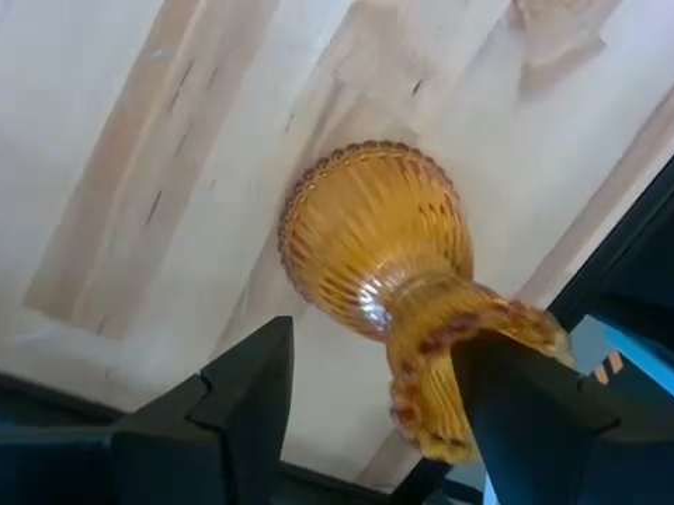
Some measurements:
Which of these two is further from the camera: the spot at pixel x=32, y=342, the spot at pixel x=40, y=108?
the spot at pixel x=32, y=342
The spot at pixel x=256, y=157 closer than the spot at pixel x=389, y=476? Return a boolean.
true
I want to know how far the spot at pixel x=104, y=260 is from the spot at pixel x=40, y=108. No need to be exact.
5 cm
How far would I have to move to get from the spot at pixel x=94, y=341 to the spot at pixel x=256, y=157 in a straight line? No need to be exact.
9 cm
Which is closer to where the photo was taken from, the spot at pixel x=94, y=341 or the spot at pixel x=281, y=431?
the spot at pixel x=281, y=431
